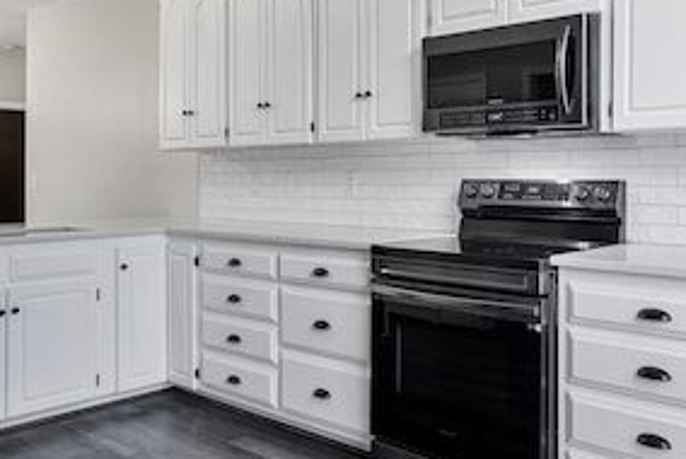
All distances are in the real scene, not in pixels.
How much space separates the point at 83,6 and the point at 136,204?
1663 mm

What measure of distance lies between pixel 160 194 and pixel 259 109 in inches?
60.2

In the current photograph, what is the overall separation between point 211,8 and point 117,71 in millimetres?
1541

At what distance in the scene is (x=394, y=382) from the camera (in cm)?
297

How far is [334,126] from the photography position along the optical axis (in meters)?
3.61

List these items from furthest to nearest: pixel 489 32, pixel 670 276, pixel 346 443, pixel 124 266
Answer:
pixel 124 266 > pixel 346 443 > pixel 489 32 > pixel 670 276

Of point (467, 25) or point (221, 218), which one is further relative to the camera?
point (221, 218)

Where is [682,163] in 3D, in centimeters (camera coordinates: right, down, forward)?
(125, -25, 270)

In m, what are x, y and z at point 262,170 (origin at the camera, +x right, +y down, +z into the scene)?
(-0.47, -0.36, 4.56)

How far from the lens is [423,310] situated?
2831mm

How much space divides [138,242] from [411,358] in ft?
6.22

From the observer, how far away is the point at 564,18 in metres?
2.60

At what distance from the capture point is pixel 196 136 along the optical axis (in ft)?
14.5

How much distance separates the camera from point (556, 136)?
2.94 metres

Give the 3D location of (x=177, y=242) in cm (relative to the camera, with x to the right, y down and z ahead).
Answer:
(-88, 6, 423)

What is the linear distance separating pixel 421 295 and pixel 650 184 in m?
0.97

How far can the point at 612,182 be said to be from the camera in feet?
9.39

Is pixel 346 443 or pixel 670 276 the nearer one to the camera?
pixel 670 276

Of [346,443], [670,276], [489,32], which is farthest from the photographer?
[346,443]

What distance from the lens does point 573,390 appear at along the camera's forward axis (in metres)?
2.45

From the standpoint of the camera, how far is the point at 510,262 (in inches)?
98.9

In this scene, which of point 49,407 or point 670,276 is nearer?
point 670,276

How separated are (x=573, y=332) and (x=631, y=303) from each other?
225mm
